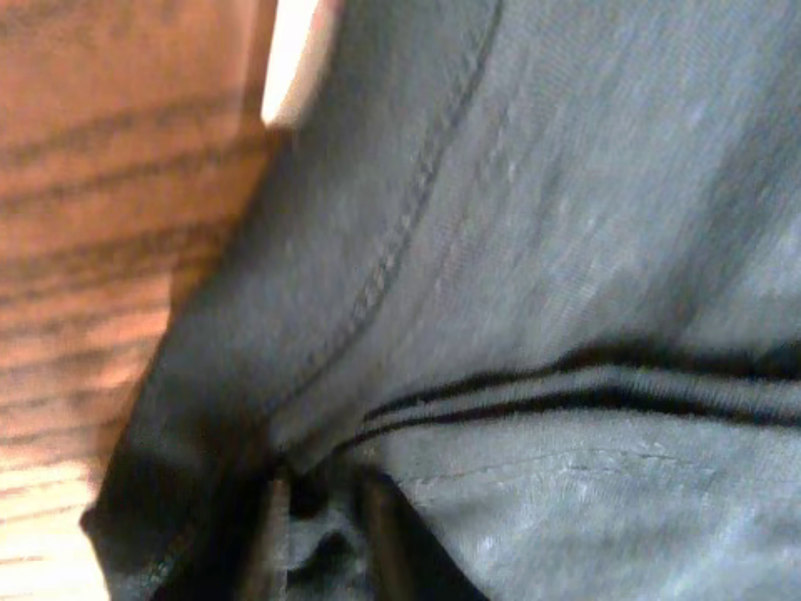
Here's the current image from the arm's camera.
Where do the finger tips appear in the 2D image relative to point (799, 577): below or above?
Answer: above
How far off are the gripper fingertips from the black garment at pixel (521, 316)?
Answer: around 47 mm
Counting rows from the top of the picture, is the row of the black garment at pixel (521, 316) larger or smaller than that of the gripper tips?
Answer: smaller
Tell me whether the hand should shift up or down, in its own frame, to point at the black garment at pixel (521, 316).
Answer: up
